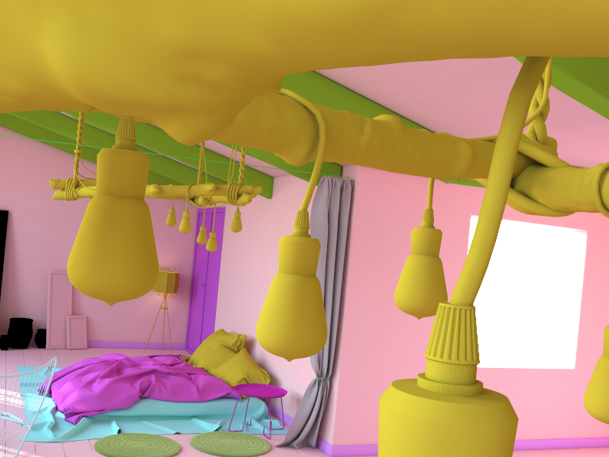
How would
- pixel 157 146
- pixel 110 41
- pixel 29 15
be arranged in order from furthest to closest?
pixel 157 146
pixel 29 15
pixel 110 41

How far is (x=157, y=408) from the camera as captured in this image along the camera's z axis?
7449 millimetres

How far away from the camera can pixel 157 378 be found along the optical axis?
7766mm

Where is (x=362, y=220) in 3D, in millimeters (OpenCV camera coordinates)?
(575, -76, 6838)

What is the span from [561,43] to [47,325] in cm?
1174

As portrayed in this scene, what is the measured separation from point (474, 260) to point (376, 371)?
682cm

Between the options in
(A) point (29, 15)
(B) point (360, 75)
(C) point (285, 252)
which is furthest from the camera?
(B) point (360, 75)

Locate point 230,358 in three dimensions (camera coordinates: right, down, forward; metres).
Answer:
(-0.94, 1.65, 8.59)

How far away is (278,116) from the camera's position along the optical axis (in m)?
0.92

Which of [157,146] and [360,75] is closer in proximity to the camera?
[360,75]

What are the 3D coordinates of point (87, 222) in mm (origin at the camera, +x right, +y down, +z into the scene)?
(-240, -7, 745)

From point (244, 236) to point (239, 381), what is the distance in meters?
2.45

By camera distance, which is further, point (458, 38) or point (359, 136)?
point (359, 136)

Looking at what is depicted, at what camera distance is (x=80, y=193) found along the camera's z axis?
5911 mm

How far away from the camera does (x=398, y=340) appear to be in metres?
7.03

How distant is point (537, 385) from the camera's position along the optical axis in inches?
307

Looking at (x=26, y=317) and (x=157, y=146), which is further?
(x=26, y=317)

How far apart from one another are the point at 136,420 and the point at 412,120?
4525 mm

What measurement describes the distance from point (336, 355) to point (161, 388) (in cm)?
214

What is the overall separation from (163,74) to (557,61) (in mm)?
2972

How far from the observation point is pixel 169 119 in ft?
1.20

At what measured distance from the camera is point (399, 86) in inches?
178

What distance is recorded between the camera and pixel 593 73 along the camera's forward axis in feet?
10.1
